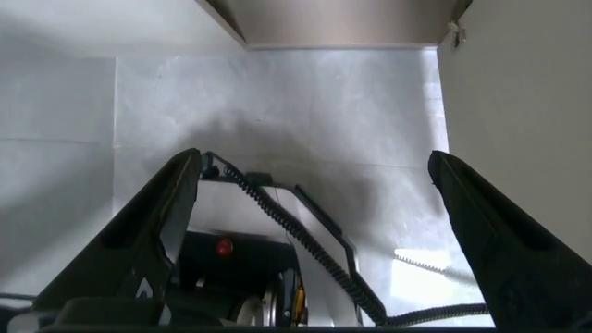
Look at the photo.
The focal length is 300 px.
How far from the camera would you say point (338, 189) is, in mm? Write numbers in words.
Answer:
Seven hundred thirty-four millimetres.
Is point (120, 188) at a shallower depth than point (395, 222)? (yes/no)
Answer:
No.
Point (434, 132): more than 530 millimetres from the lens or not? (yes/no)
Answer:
Yes.
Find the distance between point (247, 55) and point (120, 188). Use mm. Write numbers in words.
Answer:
Five hundred fourteen millimetres.
